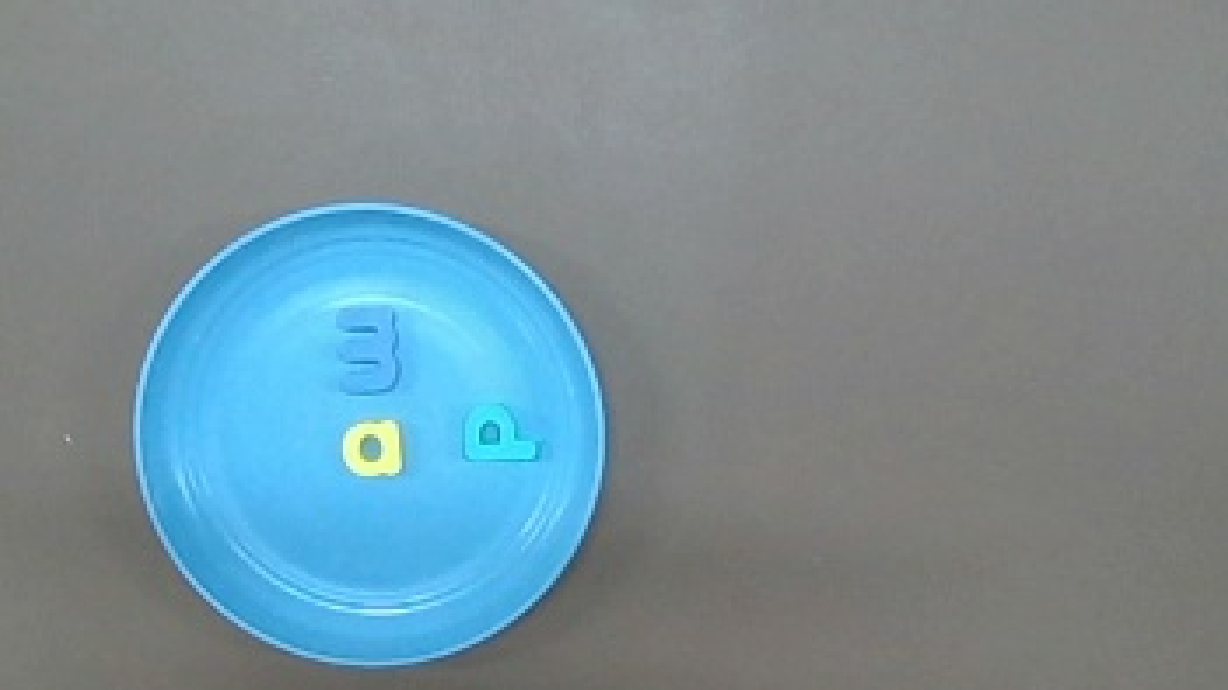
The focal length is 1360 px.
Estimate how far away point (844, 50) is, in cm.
57.7
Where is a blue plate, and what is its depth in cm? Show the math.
Position in the image: (372, 439)
Edges: (134, 434), (603, 434)
Apparent size = 603 - 134 = 469 px
Physical size ≈ 19.7 cm
Depth = focal length · physical size / apparent size = 1360 · 19.7 / 469 = 57.1 cm
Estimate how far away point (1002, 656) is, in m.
0.615
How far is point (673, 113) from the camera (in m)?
0.579
